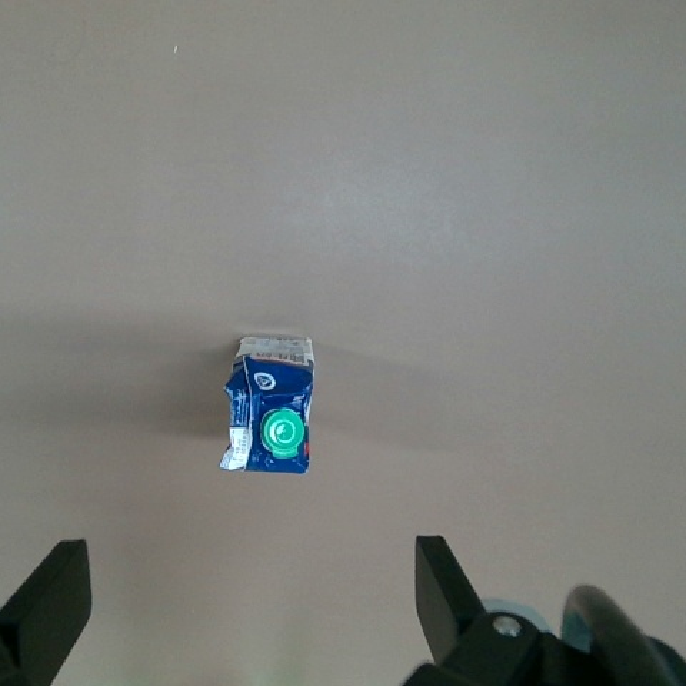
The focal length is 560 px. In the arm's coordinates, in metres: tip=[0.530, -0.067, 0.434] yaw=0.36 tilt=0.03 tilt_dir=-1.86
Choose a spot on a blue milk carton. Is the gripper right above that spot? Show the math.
Blue milk carton: at (272, 382)
Spot straight below the gripper: (279, 373)
Gap right in the image ≈ -0.005 m
Gap up in the image ≈ -0.005 m
Image right, in the arm's axes = (cos(yaw), sin(yaw)) = (cos(0.36), sin(0.36)) = (0.936, 0.352)
Image up, in the arm's axes = (-sin(yaw), cos(yaw)) = (-0.352, 0.936)
Move = gap right × image right + gap up × image up = -0.005 × (0.936, 0.352) + (-0.005) × (-0.352, 0.936) = (-0.003, -0.006) m
Target = tip + move = (0.530, -0.067) + (-0.003, -0.006) = (0.527, -0.073) m
Distance to move = √((-0.003)² + (-0.006)²) = 0.007 m
Lined up (within 0.02 m)? 0.007 < 0.02, so yes
